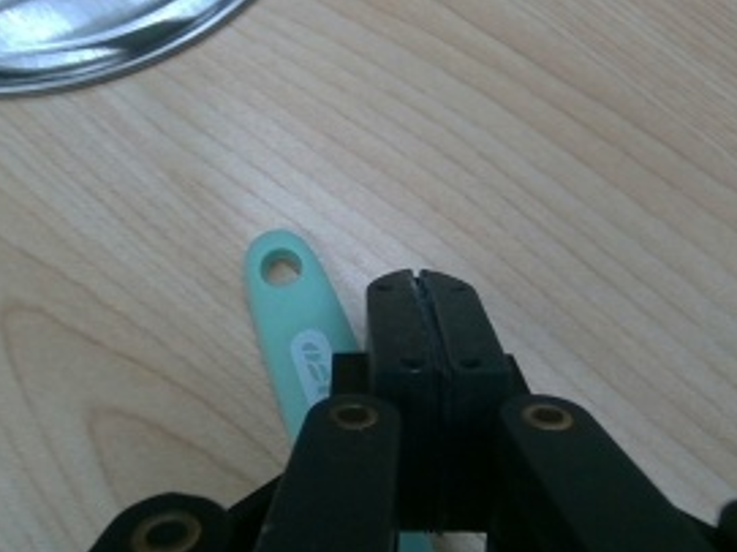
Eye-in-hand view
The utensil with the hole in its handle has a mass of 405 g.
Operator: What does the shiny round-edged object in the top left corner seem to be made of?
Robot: It seems to be made of shiny metal, perhaps stainless steel.
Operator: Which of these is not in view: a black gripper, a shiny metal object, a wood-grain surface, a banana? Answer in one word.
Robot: Banana
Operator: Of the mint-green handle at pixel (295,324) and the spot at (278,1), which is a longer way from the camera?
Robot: The spot at (278,1)
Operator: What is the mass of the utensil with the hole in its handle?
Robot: 405 g
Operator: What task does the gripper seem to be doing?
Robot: It seems to be moving in to pick up the utensil on the table, though it isn't clear from one photo.
